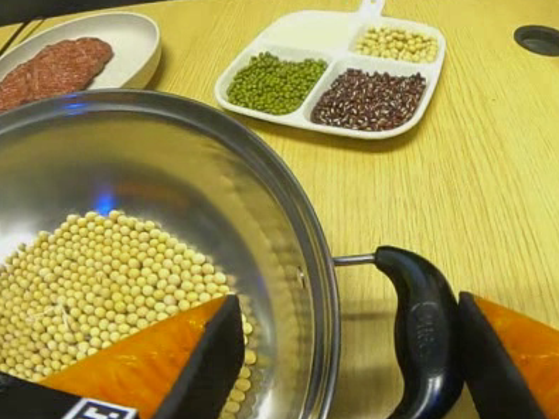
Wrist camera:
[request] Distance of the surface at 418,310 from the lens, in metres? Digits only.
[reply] 0.137
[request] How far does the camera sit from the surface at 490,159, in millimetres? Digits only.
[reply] 262
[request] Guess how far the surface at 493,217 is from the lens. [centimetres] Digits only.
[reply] 23.5
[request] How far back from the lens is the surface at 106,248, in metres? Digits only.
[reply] 0.249
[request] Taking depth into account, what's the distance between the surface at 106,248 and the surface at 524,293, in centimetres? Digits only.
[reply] 22.3
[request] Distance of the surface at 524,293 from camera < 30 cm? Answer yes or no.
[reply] Yes
